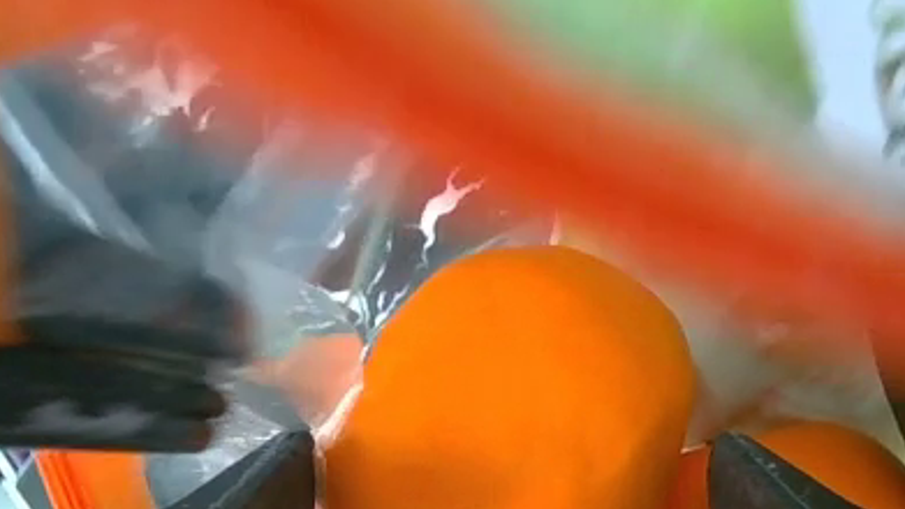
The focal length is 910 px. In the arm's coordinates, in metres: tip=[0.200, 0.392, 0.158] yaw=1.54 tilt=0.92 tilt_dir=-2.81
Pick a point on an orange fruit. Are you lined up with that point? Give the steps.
Orange fruit: at (498, 466)
Going straight down, the gripper lands at: (509, 456)
Offset right in the picture ≈ 0.000 m
Offset up in the picture ≈ -0.001 m
Picture right, in the arm's axes = (cos(yaw), sin(yaw)) = (cos(1.54), sin(1.54)) = (0.031, 1.000)
Picture up, in the arm's axes = (-sin(yaw), cos(yaw)) = (-1.000, 0.031)
Move = offset right * picture right + offset up * picture up = 0.000 * (0.031, 1.000) + (-0.001) * (-1.000, 0.031) = (0.001, 0.000) m
Goal = tip + move = (0.200, 0.392) + (0.001, 0.000) = (0.201, 0.392) m
Length of the move = sqrt(0.001^2 + 0.000^2) = 0.001 m
Lined up (within 0.02 m)? 0.001 < 0.02, so yes
